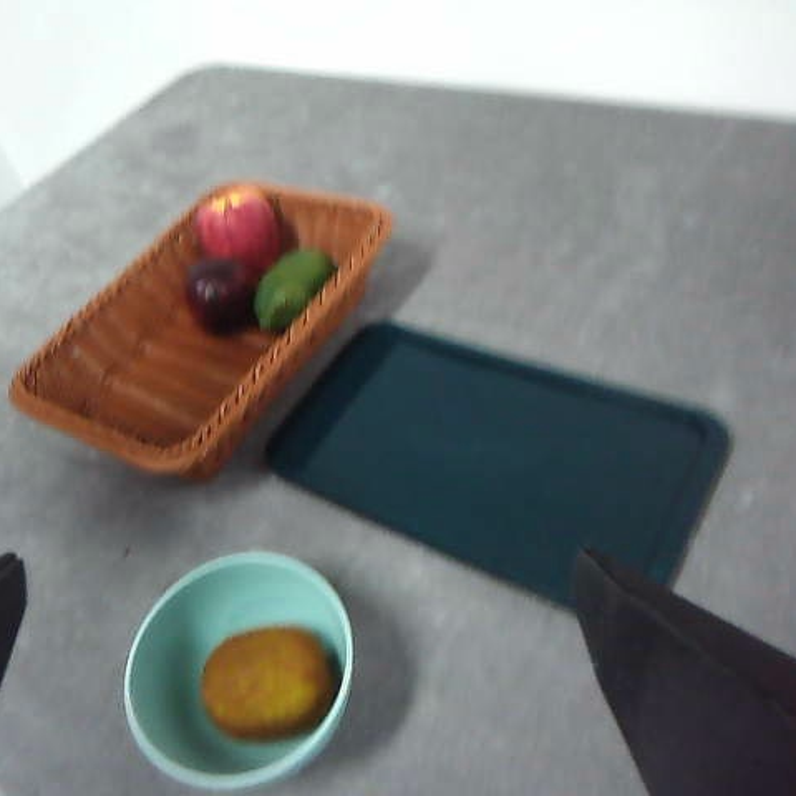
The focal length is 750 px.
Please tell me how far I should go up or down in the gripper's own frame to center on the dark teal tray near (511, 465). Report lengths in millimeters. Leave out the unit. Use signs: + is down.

144

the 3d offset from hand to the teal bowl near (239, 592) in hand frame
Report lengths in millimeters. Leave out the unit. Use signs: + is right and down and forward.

[-34, 189, 255]

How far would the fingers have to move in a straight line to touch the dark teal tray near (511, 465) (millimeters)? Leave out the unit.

385

